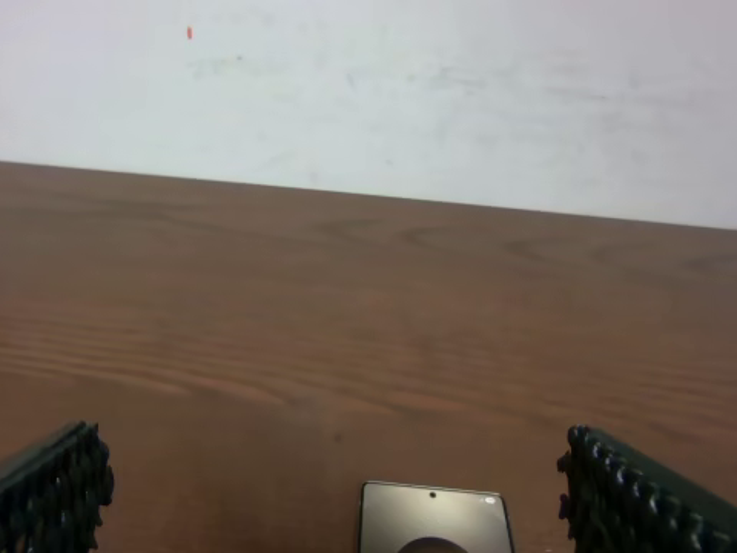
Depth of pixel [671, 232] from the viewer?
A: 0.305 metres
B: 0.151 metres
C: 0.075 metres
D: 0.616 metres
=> D
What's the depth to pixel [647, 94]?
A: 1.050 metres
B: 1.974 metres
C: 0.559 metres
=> C
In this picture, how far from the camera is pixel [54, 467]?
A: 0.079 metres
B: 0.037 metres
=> A
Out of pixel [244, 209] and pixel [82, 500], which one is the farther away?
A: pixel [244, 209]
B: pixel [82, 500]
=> A
